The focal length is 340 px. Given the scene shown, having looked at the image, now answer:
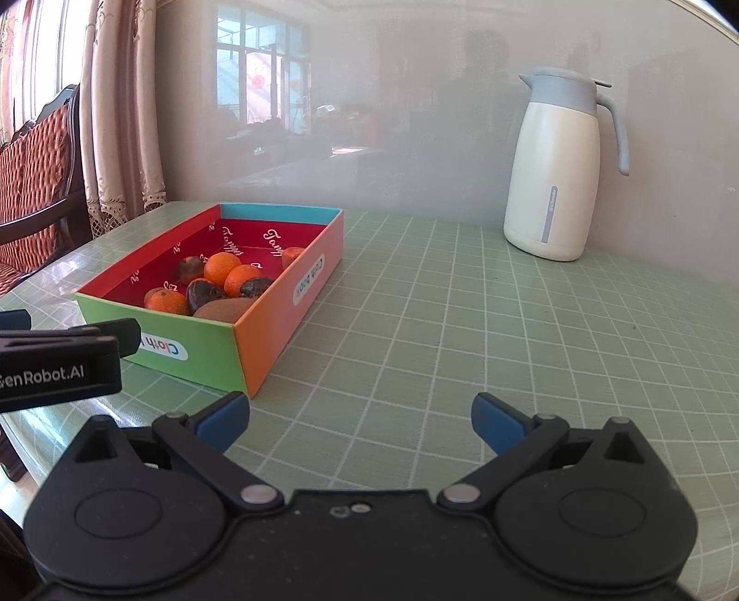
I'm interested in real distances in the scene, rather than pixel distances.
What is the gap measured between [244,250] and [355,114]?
31.6 centimetres

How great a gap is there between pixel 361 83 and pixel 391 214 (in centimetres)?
24.0

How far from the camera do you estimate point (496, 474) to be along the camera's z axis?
61 mm

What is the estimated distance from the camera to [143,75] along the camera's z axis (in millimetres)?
500

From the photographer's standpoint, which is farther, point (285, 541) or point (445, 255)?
point (445, 255)

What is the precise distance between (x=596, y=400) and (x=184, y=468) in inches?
10.19

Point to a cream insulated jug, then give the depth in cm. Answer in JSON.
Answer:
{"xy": [554, 185], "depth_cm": 36.8}

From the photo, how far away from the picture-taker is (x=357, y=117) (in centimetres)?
52.3

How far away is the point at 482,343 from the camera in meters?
0.268

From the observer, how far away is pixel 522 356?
0.828ft

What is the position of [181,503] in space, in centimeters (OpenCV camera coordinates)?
(-3.2, 3.4, 4.9)

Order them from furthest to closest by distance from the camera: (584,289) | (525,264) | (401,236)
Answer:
(401,236) > (525,264) > (584,289)

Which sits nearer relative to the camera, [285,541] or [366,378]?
[285,541]

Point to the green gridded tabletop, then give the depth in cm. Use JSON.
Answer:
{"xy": [462, 352], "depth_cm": 25.8}

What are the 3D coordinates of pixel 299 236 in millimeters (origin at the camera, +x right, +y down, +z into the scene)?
(-75, -92, 398)

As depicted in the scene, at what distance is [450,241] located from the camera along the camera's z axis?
457 millimetres

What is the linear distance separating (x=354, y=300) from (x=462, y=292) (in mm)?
111

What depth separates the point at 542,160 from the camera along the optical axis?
0.368 m

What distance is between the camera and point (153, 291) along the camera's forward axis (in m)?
0.274
